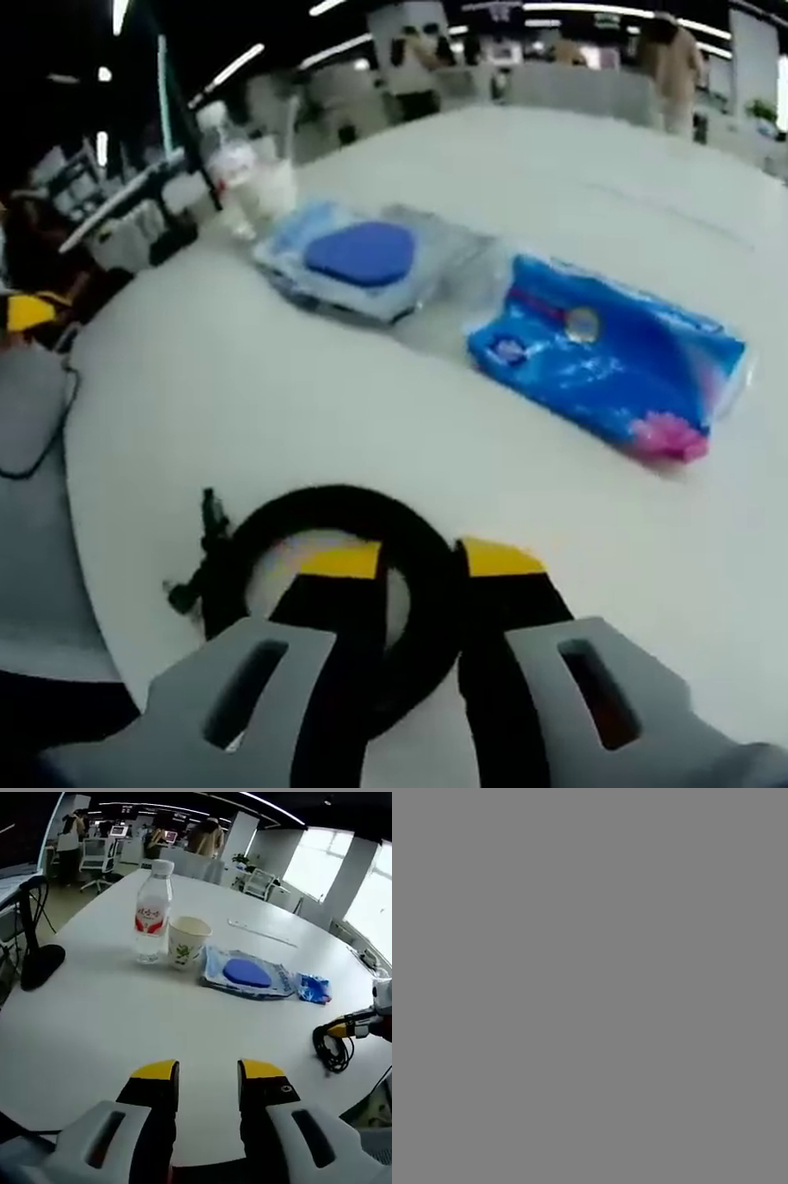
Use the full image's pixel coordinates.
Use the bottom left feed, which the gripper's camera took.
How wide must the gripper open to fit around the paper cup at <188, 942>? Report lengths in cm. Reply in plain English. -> The paper cup at <188, 942> is roughly 5.9 centimetres across.
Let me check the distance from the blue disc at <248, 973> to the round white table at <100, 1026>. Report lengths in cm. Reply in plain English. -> The blue disc at <248, 973> and the round white table at <100, 1026> sit about 28.5 centimetres from each other.
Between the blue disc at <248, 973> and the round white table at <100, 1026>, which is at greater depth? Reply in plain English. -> Looking at the blue disc at <248, 973> and the round white table at <100, 1026>, the one further back is the blue disc.
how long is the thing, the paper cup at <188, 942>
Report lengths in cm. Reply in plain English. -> At its longest, the paper cup at <188, 942> measures roughly 9.2 centimetres.
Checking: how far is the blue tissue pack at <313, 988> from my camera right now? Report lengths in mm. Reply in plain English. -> The camera is separated from the blue tissue pack at <313, 988> by 421 millimetres.
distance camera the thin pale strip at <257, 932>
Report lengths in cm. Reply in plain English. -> The distance from the camera to the thin pale strip at <257, 932> is 58.8 centimetres.
